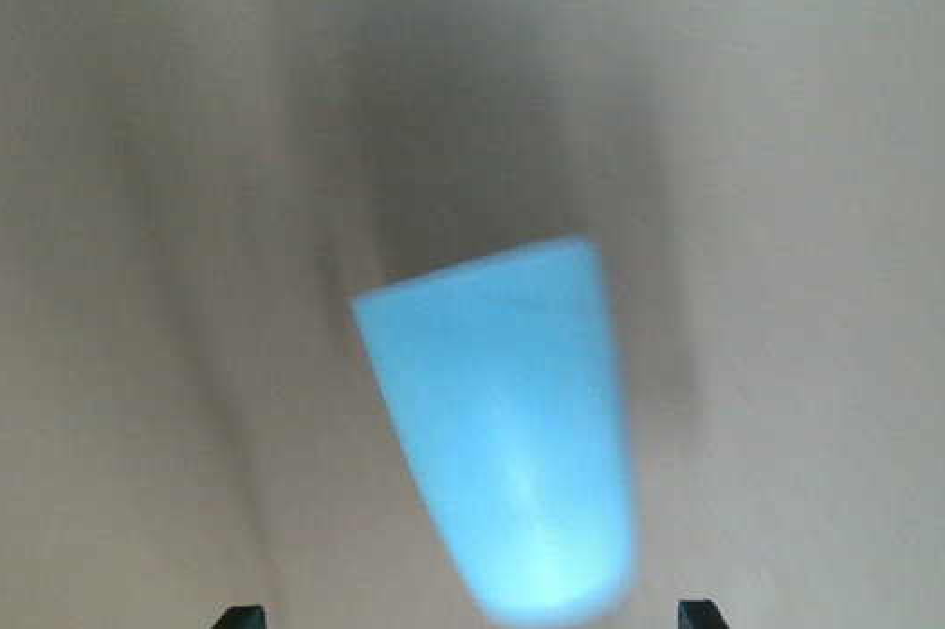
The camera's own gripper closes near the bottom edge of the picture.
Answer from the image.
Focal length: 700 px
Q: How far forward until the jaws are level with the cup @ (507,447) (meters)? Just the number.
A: 0.032
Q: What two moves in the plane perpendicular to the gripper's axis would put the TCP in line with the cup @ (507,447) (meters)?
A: 0.008 right, 0.032 up
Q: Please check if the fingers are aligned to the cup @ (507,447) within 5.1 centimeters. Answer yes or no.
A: yes
